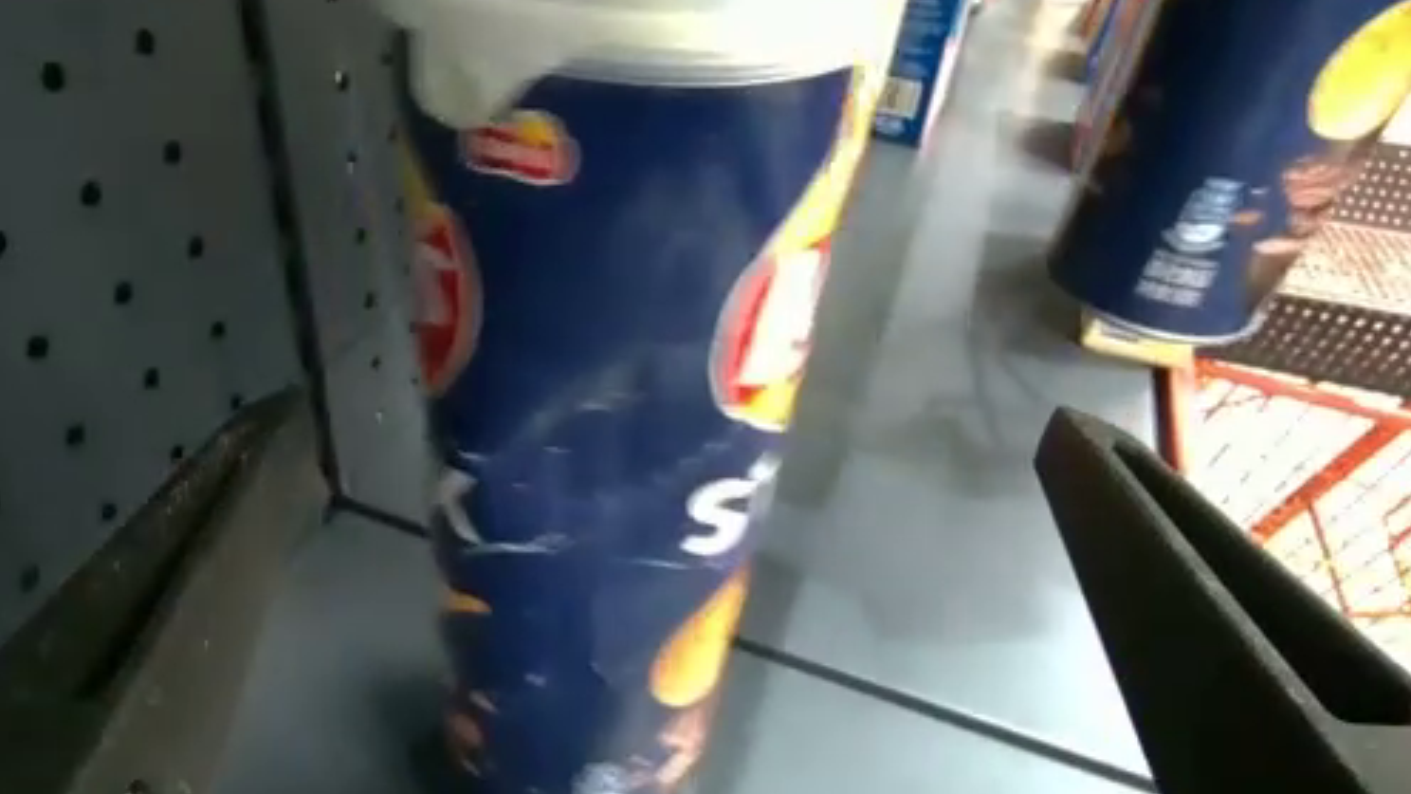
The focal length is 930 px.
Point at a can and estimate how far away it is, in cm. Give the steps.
Position in the image: (1290, 52)
Endpoints: (1149, 36), (1354, 174)
Span in pixels = √((1354 − 1149)² + (174 − 36)²) = 247 px
True span ≈ 6.8 cm
Depth = focal length × true span / span in pixels = 930 × 6.8 / 247 = 25.6 cm
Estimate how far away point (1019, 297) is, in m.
0.460
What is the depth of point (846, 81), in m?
0.114
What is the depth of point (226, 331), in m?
0.252
